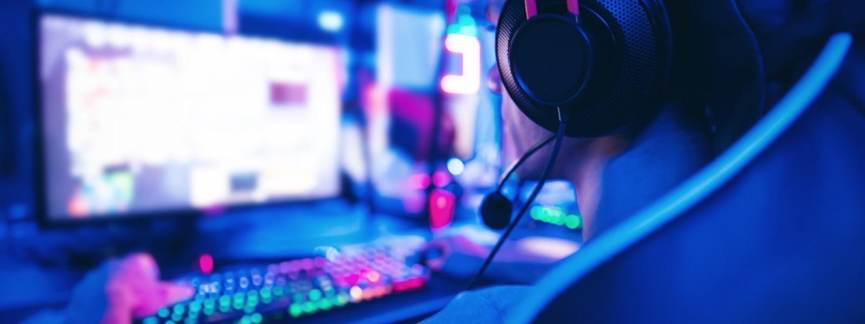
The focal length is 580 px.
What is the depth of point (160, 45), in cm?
94.5
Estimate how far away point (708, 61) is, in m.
0.50
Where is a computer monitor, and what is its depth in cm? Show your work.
Location: (181, 119)
Opposite edges: (41, 116), (339, 122)
Size in pixels = sqrt((339 - 41)^2 + (122 - 116)^2) = 298 px
Actual size ≈ 49.6 cm
Depth = focal length * actual size / size in pixels = 580 * 49.6 / 298 = 96.5 cm
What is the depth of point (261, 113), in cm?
106.5
